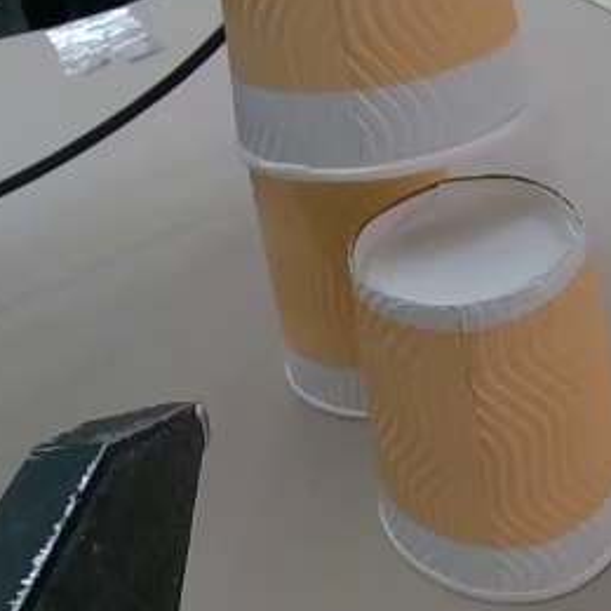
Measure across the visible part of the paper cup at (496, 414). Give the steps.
Real size ≈ 10.2 cm
Endpoints: (465, 180), (521, 599)
Apparent size = sqrt((521 - 465)^2 + (599 - 180)^2) = 423 px
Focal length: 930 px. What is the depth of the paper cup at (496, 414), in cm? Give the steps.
Distance = focal length * real size / apparent size = 930 * 10.2 / 423 = 22.4 cm
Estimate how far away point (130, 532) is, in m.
0.076
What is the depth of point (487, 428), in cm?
19.9
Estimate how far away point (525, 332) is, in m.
0.189
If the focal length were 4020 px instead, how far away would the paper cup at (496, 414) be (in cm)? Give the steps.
Distance = focal length * real size / apparent size = 4020 * 10.2 / 423 = 96.9 cm
